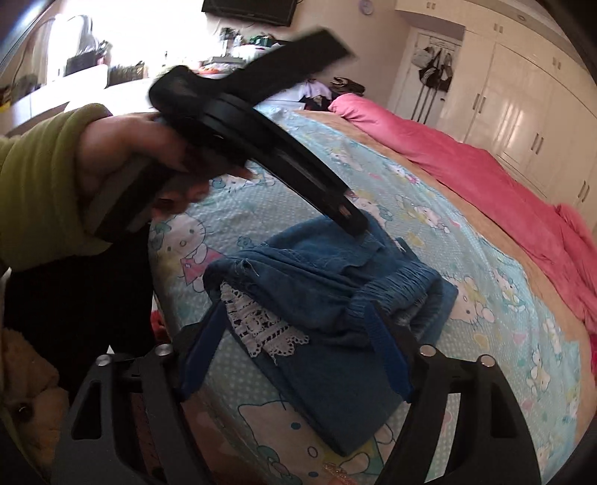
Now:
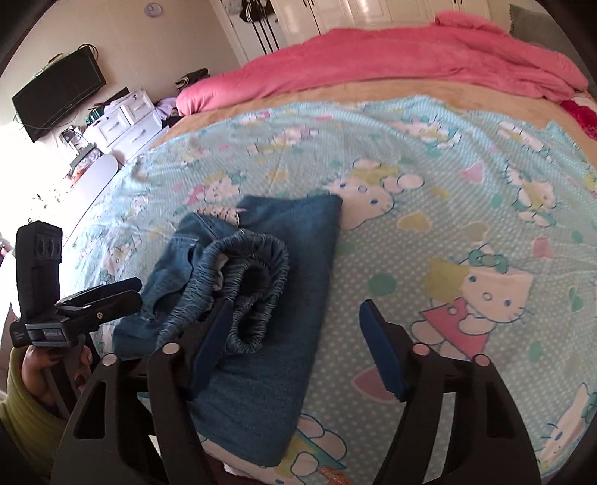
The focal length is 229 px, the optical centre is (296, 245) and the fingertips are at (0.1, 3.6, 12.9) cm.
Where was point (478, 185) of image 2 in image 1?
[517, 347]
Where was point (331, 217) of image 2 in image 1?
[451, 304]
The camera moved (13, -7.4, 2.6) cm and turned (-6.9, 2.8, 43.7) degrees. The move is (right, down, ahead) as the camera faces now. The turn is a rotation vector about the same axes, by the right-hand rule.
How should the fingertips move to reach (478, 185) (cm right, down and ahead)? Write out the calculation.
Match in image 1: (517, 347)
Lens distortion: too large to triangulate
Depth by eye ≈ 18.8 cm
Right of the camera ≈ 20.3 cm
Down from the camera ≈ -6.7 cm
Offset = (right, down, depth) - fingertips = (20.3, -6.7, 18.8) - (0.1, 3.6, 12.9) = (20.2, -10.3, 5.9) cm
Between the fingers? no
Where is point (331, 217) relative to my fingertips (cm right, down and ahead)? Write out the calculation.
Match in image 1: (451, 304)
Lens distortion: too large to triangulate
Depth by eye ≈ 20.0 cm
Right of the camera = (x - centre x) · depth / focal length = (331 - 296) · 20.0 / 229 = 3.1 cm
Down from the camera = (y - centre y) · depth / focal length = (217 - 245) · 20.0 / 229 = -2.4 cm
Offset = (right, down, depth) - fingertips = (3.1, -2.4, 20.0) - (0.1, 3.6, 12.9) = (3.0, -6.0, 7.1) cm
Between the fingers? no
